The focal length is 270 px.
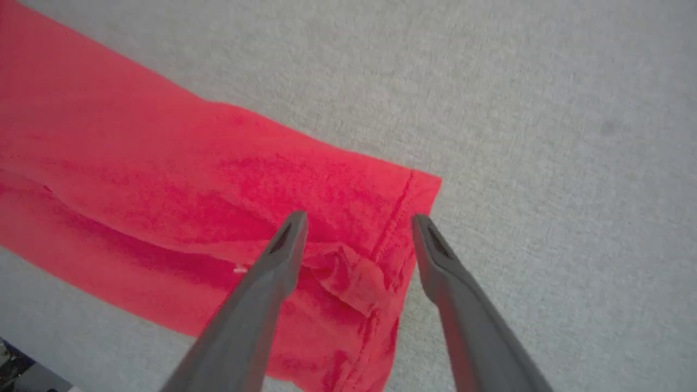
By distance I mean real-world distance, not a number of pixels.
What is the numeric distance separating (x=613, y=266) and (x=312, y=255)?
17.7 cm

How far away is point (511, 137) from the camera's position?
16.6cm

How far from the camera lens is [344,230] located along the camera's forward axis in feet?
0.493

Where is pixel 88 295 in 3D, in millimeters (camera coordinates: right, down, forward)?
(-160, 61, 158)

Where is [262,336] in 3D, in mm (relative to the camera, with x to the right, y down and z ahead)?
(-21, 34, 64)

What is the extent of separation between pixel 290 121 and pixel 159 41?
0.109 m

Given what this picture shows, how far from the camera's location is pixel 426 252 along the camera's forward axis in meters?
0.088

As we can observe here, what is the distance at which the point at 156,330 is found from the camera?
154mm

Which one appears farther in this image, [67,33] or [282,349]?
[67,33]

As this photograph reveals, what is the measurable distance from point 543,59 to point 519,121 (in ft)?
0.175

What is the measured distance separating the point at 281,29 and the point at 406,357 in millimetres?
217

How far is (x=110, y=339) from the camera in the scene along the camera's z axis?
154 millimetres

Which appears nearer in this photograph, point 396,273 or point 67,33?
point 396,273

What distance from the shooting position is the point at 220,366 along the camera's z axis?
5.3cm

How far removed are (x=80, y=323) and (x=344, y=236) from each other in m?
0.172

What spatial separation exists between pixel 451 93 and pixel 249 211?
0.471ft

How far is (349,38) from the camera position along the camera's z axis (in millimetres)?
178

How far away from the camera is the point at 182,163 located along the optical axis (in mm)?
153

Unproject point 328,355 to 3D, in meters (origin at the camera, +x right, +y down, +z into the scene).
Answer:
(-0.011, 0.085, 0.142)

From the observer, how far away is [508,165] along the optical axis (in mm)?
163
